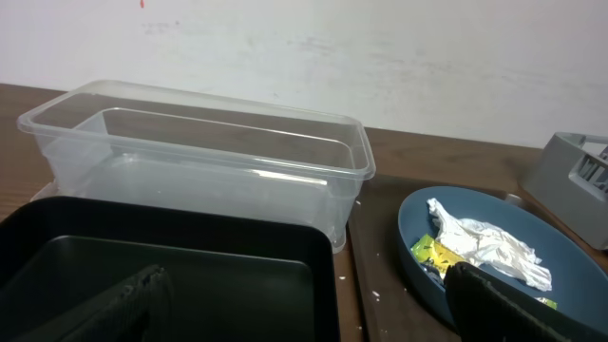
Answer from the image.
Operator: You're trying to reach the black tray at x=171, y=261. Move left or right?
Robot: Left.
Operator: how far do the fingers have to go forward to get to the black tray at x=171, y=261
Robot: 14.7 cm.
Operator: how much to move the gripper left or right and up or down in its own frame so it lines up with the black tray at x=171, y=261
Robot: 12.4 cm to the left; 12.8 cm down.
